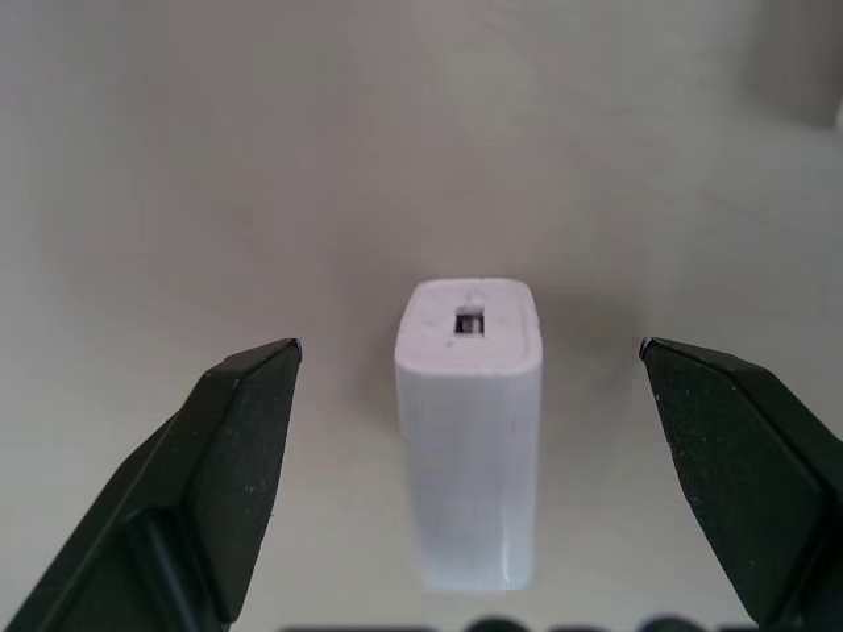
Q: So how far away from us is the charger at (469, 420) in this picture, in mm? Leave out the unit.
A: 80
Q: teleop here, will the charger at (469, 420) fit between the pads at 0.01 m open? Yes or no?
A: No.
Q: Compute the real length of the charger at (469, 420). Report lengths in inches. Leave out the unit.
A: 2.3
